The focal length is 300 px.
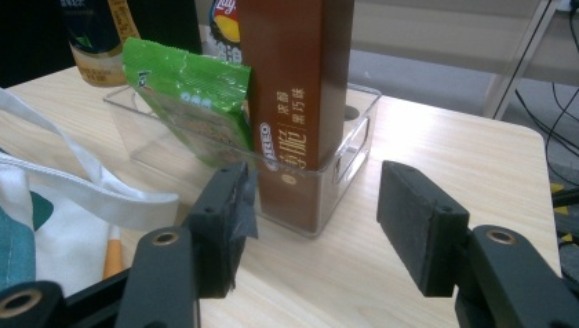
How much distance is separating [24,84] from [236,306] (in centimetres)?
57.2

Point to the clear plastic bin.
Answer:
(345, 160)

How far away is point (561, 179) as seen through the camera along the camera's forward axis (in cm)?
126.9

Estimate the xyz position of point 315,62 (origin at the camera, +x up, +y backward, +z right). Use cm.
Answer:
(5.6, -16.7, 1.4)

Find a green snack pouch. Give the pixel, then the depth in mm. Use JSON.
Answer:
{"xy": [192, 102], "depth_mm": 215}

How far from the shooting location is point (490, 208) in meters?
0.289

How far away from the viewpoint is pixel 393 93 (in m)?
1.887

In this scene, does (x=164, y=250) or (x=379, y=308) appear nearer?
(x=164, y=250)

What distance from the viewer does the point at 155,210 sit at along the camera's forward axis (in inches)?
8.10

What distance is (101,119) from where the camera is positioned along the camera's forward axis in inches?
16.86

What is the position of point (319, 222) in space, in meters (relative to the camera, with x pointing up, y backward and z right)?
(-0.049, -0.251, 0.025)

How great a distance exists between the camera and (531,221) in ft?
0.909

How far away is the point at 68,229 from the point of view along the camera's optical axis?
8.77 inches

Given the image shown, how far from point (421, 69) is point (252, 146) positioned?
2286 mm

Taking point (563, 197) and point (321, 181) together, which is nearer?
point (321, 181)

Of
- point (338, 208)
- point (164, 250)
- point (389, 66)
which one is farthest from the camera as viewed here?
point (389, 66)

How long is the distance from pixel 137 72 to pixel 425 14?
1.427 m

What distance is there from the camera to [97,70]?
25.4cm

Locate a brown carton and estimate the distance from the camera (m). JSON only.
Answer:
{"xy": [295, 95], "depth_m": 0.185}

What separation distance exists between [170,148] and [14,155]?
22.1 cm
